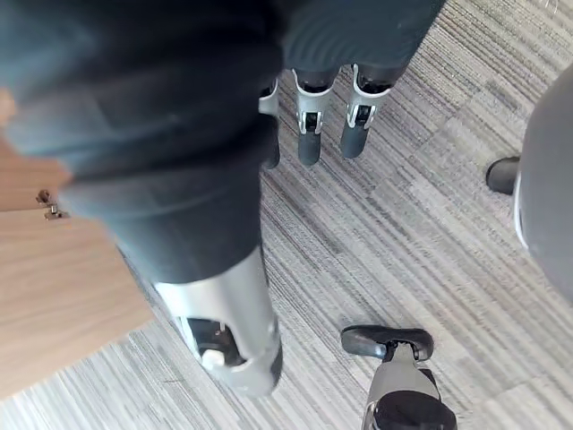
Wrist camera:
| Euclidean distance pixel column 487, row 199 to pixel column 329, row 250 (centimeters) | 31.6 |
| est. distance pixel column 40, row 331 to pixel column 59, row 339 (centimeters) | 4.4 |
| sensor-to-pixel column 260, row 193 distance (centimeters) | 6.2 |
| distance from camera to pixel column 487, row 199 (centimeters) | 49.5 |
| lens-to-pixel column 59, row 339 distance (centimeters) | 64.3 |
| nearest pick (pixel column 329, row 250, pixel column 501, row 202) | pixel column 501, row 202 |
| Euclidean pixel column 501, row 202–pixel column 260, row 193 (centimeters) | 59.1 |
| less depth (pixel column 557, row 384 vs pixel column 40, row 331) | pixel column 557, row 384 |
